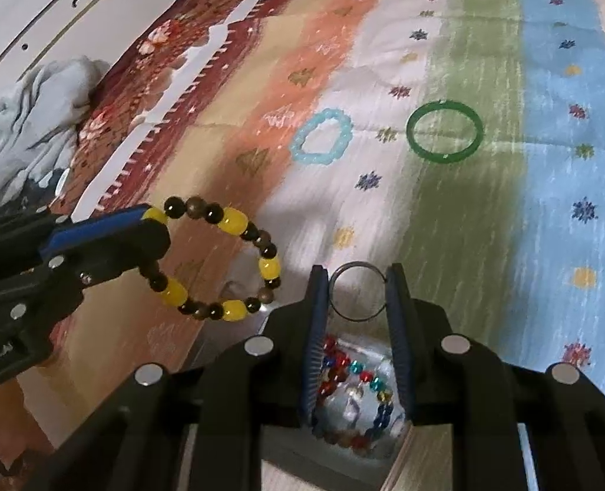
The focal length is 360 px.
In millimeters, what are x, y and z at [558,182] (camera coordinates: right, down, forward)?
(209, -46, 239)

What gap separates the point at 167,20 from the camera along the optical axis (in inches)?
27.33

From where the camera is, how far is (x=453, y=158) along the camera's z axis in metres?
0.29

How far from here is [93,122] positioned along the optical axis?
0.58 m

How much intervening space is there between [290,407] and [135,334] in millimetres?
308

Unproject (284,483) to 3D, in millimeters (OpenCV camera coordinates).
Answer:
(-20, 175, 223)

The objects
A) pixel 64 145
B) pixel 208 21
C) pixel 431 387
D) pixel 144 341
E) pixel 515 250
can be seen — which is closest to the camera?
pixel 431 387

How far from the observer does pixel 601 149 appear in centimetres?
23.0

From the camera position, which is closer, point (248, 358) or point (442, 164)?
point (248, 358)

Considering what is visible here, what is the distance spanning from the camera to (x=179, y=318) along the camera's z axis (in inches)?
12.36

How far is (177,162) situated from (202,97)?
4.85 inches

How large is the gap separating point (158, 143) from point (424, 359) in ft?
1.57

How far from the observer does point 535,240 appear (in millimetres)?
232

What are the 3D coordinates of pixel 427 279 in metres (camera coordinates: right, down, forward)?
(0.092, 0.027, 0.256)

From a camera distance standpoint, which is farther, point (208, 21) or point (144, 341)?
point (208, 21)

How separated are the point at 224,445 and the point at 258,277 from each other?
0.25m

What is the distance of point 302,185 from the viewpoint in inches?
13.33

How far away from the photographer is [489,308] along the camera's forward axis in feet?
0.75

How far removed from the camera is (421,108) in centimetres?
32.8

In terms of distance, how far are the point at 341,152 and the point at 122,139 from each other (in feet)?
1.22

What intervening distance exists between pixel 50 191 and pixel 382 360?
564mm

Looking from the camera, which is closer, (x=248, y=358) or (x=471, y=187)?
(x=248, y=358)

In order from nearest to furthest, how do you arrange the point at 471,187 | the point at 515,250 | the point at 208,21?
the point at 515,250 → the point at 471,187 → the point at 208,21
